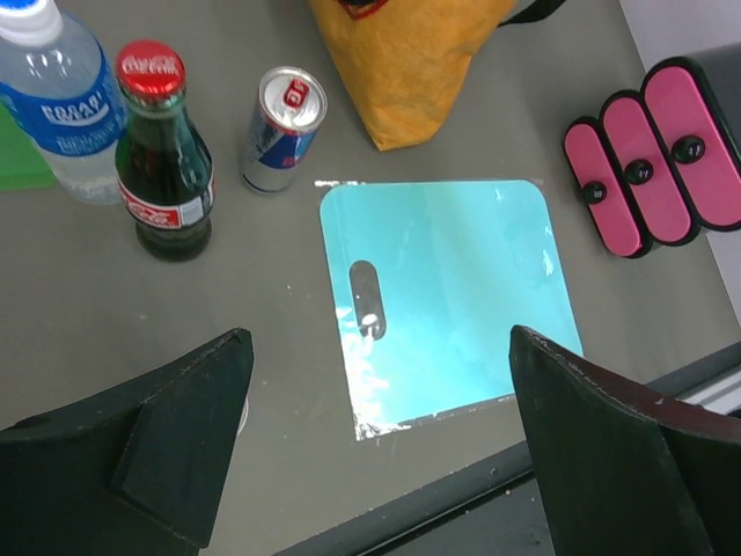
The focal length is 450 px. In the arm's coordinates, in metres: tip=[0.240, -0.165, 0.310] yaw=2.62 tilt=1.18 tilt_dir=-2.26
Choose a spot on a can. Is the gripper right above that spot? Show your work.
Can: pixel (290, 110)
Going straight down, the gripper lands at: (260, 380)
Gap right in the picture ~ -0.011 m (measured parallel to the ground, though from here the point appears right of the landing spot)
Gap up in the picture ~ 0.189 m
Picture right, in the arm's axes = (cos(yaw), sin(yaw)) = (cos(2.62), sin(2.62)) = (-0.867, 0.498)
Picture up, in the arm's axes = (-sin(yaw), cos(yaw)) = (-0.498, -0.867)
Move = gap right * picture right + gap up * picture up = -0.011 * (-0.867, 0.498) + 0.189 * (-0.498, -0.867) = (-0.085, -0.169) m
New position = tip + move = (0.240, -0.165) + (-0.085, -0.169) = (0.155, -0.334) m
Length of the move = sqrt((-0.085)**2 + (-0.169)**2) = 0.189 m
Lined up (within 0.02 m)? 0.189 >= 0.02, so no
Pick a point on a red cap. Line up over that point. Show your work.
Red cap: pixel (151, 70)
Going straight down, the gripper lands at: (260, 380)
Gap right in the picture ~ -0.087 m
Gap up in the picture ~ 0.115 m
Picture right, in the arm's axes = (cos(yaw), sin(yaw)) = (cos(2.62), sin(2.62)) = (-0.867, 0.498)
Picture up, in the arm's axes = (-sin(yaw), cos(yaw)) = (-0.498, -0.867)
Move = gap right * picture right + gap up * picture up = -0.087 * (-0.867, 0.498) + 0.115 * (-0.498, -0.867) = (0.018, -0.143) m
New position = tip + move = (0.240, -0.165) + (0.018, -0.143) = (0.258, -0.308) m
Length of the move = sqrt(0.018**2 + (-0.143)**2) = 0.144 m
Lined up to begin with (within 0.02 m)? 0.144 >= 0.02, so no
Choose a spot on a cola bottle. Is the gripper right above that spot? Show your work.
Cola bottle: pixel (163, 156)
Going straight down, the gripper lands at: (260, 380)
Gap right in the picture ~ -0.083 m
Gap up in the picture ~ 0.107 m
Picture right, in the arm's axes = (cos(yaw), sin(yaw)) = (cos(2.62), sin(2.62)) = (-0.867, 0.498)
Picture up, in the arm's axes = (-sin(yaw), cos(yaw)) = (-0.498, -0.867)
Move = gap right * picture right + gap up * picture up = -0.083 * (-0.867, 0.498) + 0.107 * (-0.498, -0.867) = (0.019, -0.134) m
New position = tip + move = (0.240, -0.165) + (0.019, -0.134) = (0.259, -0.299) m
Length of the move = sqrt(0.019**2 + (-0.134)**2) = 0.135 m
Lined up (within 0.02 m)? 0.135 >= 0.02, so no
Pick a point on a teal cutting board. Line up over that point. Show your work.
Teal cutting board: pixel (459, 255)
Going straight down, the gripper lands at: (260, 380)
Gap right in the picture ~ 0.213 m
Gap up in the picture ~ 0.145 m
Picture right, in the arm's axes = (cos(yaw), sin(yaw)) = (cos(2.62), sin(2.62)) = (-0.867, 0.498)
Picture up, in the arm's axes = (-sin(yaw), cos(yaw)) = (-0.498, -0.867)
Move = gap right * picture right + gap up * picture up = 0.213 * (-0.867, 0.498) + 0.145 * (-0.498, -0.867) = (-0.257, -0.020) m
New position = tip + move = (0.240, -0.165) + (-0.257, -0.020) = (-0.017, -0.185) m
Length of the move = sqrt((-0.257)**2 + (-0.020)**2) = 0.258 m
Lined up to begin with (within 0.02 m)? 0.258 >= 0.02, so no
